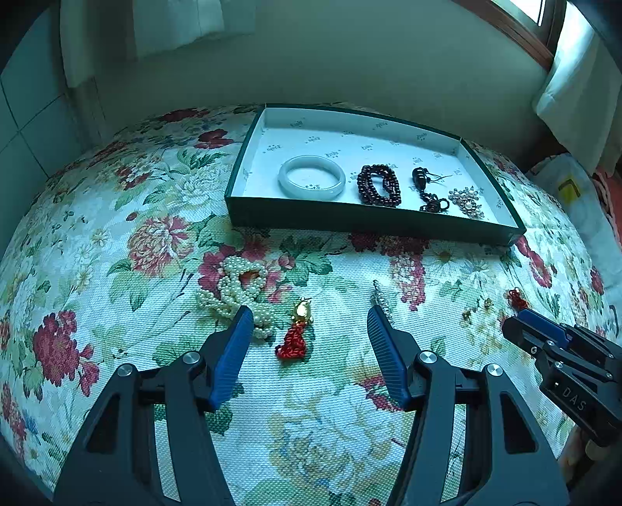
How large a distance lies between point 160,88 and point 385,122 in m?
0.507

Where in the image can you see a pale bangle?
(311, 180)

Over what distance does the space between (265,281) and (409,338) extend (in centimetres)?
11.1

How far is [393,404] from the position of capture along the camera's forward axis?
130mm

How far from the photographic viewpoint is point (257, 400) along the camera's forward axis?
0.415 ft

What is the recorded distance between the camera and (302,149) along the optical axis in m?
0.283

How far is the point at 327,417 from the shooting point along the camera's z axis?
0.408 feet

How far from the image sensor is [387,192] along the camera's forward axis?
249 mm

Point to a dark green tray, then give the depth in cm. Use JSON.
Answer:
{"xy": [365, 219], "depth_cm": 19.5}

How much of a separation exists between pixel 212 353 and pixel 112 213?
0.237m

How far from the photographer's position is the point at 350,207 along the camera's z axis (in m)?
0.181

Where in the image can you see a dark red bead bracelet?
[379, 189]

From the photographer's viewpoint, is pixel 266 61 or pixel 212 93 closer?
pixel 266 61

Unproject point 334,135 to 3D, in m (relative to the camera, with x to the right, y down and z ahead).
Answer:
(0.034, -0.167, 0.315)

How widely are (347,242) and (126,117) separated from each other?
65.5cm

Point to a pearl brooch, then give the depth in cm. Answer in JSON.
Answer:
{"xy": [466, 200], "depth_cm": 25.0}

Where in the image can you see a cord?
(430, 200)

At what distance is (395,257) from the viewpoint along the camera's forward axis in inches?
7.95

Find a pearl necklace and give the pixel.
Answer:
(237, 290)

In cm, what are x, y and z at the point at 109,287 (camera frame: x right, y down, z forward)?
(-17.7, 3.1, 15.3)

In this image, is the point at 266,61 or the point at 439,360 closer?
the point at 439,360

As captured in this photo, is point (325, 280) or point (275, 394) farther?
point (325, 280)

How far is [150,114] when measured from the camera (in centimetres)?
42.0
